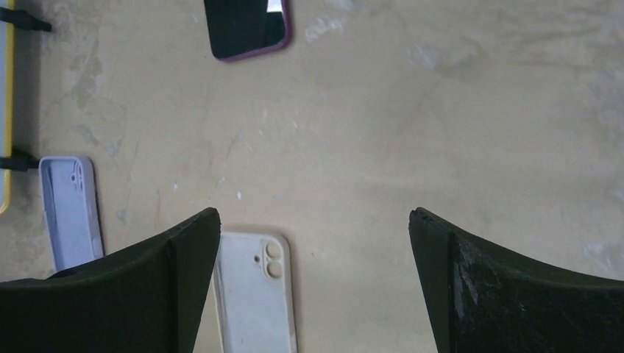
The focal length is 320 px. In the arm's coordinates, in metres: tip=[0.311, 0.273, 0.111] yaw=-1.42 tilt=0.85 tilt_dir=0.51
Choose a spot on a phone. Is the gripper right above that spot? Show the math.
Phone: pixel (248, 22)
Spot straight below the gripper: (364, 188)
Gap right in the image ≈ -0.090 m
Gap up in the image ≈ 0.128 m
Image right, in the arm's axes = (cos(yaw), sin(yaw)) = (cos(-1.42), sin(-1.42)) = (0.150, -0.989)
Image up, in the arm's axes = (-sin(yaw), cos(yaw)) = (0.989, 0.150)
Move = gap right × image right + gap up × image up = -0.090 × (0.150, -0.989) + 0.128 × (0.989, 0.150) = (0.113, 0.108) m
Target = tip + move = (0.311, 0.273) + (0.113, 0.108) = (0.424, 0.381) m
Length of the move = √(0.113² + 0.108²) = 0.156 m
Lined up (within 0.02 m)? 0.156 ≥ 0.02, so no
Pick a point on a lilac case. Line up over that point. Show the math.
Lilac case: pixel (65, 170)
Spot straight below the gripper: (364, 188)
Gap right in the image ≈ -0.332 m
Gap up in the image ≈ 0.005 m
Image right, in the arm's axes = (cos(yaw), sin(yaw)) = (cos(-1.42), sin(-1.42)) = (0.150, -0.989)
Image up, in the arm's axes = (-sin(yaw), cos(yaw)) = (0.989, 0.150)
Move = gap right × image right + gap up × image up = -0.332 × (0.150, -0.989) + 0.005 × (0.989, 0.150) = (-0.045, 0.329) m
Target = tip + move = (0.311, 0.273) + (-0.045, 0.329) = (0.266, 0.602) m
Length of the move = √((-0.045)² + 0.329²) = 0.332 m
Lined up before the move (within 0.02 m)? 0.332 ≥ 0.02, so no
